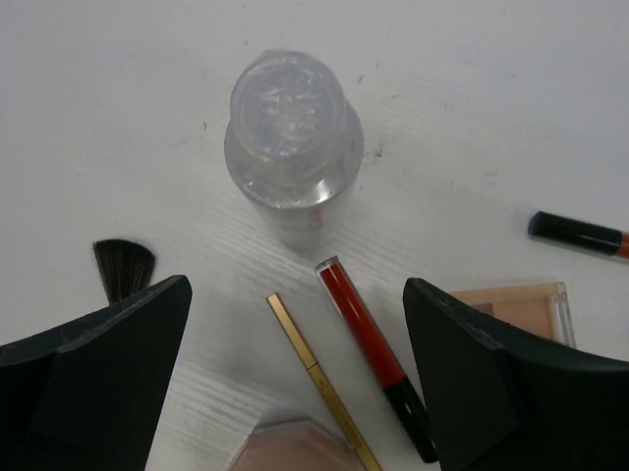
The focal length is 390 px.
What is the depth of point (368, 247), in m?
0.198
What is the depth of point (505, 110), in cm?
20.9
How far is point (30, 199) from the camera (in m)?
0.206
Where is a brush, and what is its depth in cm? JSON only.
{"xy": [125, 262], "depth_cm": 18.8}
